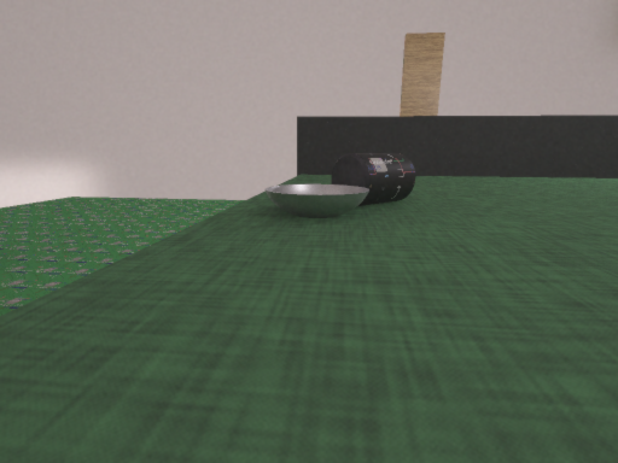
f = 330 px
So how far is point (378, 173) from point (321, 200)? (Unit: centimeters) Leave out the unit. 13.1
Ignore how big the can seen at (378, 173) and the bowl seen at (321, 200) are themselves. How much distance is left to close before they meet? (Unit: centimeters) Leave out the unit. 0.6
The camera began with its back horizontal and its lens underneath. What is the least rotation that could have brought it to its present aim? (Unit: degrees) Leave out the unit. 77
